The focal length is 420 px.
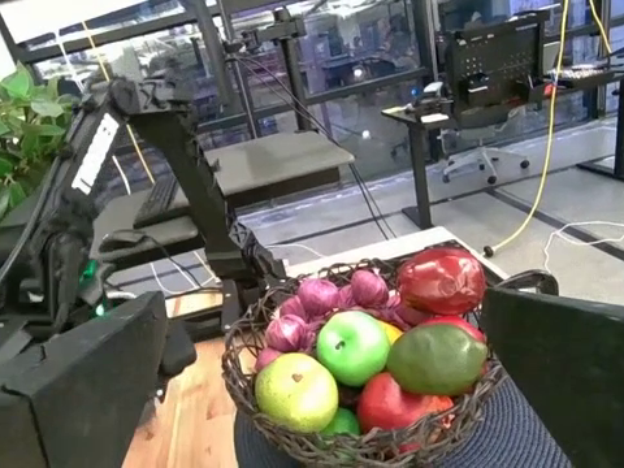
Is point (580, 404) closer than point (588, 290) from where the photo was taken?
Yes

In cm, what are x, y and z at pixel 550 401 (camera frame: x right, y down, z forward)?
(4.9, 3.4, 8.8)

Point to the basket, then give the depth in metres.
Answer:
[247, 389], 0.426 metres

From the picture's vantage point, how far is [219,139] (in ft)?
11.74

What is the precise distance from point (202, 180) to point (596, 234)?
2.50m

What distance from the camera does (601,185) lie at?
2949 millimetres

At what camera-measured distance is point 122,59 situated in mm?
3240

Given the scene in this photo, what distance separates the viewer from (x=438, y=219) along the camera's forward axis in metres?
2.98

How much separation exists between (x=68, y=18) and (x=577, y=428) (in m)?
3.83

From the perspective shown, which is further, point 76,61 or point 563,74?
point 76,61

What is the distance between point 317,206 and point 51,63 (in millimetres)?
2403

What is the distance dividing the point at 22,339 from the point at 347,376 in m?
0.28

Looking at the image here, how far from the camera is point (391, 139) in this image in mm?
3795

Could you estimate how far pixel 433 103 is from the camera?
2.53m

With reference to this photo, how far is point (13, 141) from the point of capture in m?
0.39

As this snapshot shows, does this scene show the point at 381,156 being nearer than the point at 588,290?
No

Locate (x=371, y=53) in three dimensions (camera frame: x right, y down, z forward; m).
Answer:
(0.487, -1.503, 3.535)

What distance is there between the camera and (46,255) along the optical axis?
1.015 feet
